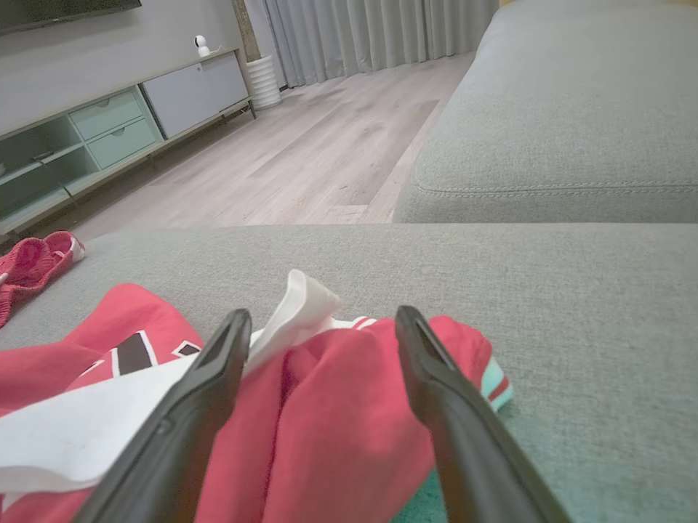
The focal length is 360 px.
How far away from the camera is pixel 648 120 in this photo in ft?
1.300

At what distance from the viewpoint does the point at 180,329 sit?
0.609ft

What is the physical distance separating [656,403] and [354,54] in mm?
3830

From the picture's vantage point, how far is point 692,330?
153mm

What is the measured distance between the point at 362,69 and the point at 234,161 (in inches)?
81.52

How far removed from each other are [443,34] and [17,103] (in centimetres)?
300.1

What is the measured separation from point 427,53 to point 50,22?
2.683 metres

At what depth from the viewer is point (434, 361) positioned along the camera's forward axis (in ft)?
0.277

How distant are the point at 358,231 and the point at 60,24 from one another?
2540mm

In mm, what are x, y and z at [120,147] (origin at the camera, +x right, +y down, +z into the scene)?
(-1232, -617, 1874)

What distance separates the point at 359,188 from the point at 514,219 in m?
0.968

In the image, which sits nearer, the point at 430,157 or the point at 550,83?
the point at 430,157

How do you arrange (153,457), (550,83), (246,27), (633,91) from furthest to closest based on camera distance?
(246,27) → (550,83) → (633,91) → (153,457)

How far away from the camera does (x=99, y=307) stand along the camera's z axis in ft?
0.708

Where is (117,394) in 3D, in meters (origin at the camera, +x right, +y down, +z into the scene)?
(-0.094, 0.054, 0.133)

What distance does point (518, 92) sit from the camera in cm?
55.6

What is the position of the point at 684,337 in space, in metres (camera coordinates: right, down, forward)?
(0.137, 0.031, 0.151)

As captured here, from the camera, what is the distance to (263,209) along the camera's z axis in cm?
135.8

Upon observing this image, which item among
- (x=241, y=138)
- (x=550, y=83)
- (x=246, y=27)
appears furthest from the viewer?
(x=246, y=27)

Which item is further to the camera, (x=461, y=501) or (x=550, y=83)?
(x=550, y=83)

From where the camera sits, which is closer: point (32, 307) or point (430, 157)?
point (32, 307)

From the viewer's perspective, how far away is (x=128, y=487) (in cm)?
5.2

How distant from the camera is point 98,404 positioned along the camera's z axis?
129 mm
